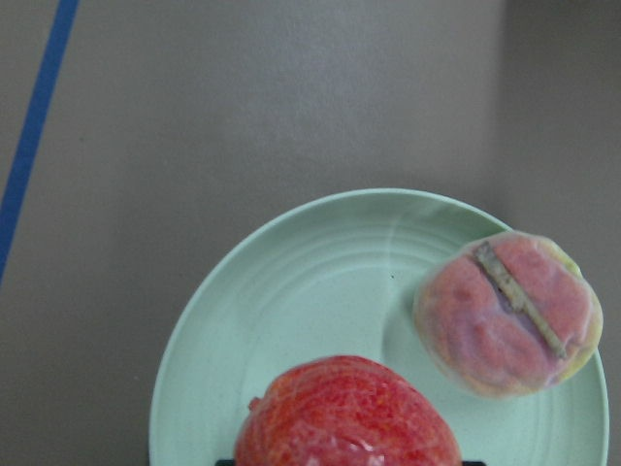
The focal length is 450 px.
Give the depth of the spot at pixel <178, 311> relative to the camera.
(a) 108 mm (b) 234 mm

(b)

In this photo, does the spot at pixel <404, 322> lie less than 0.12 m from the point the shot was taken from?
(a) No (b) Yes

(a)

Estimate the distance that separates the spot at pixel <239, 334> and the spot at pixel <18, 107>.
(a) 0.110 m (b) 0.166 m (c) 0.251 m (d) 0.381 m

(b)

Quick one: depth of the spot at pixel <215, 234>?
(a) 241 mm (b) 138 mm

(a)

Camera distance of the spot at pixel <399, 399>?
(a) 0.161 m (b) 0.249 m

(a)

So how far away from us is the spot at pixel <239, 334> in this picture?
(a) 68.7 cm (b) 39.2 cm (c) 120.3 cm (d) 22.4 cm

(d)

